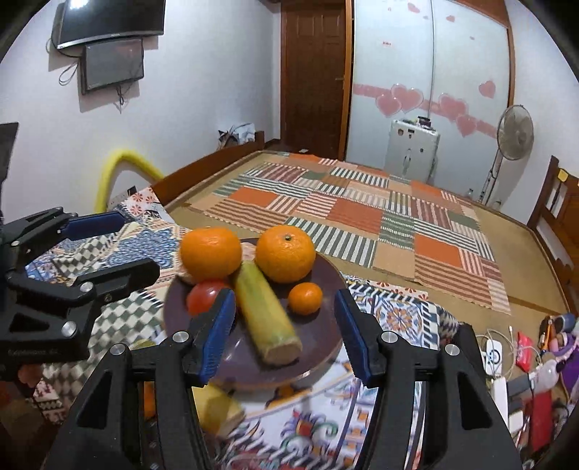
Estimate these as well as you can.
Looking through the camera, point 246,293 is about 19.7 centimeters away.
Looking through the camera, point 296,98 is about 228.1 centimeters away.
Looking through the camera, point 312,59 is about 191.1 centimeters away.
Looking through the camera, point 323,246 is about 61.1 centimeters away.
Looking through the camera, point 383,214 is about 75.1 centimeters away.
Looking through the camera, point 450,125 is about 128.4 centimeters away.
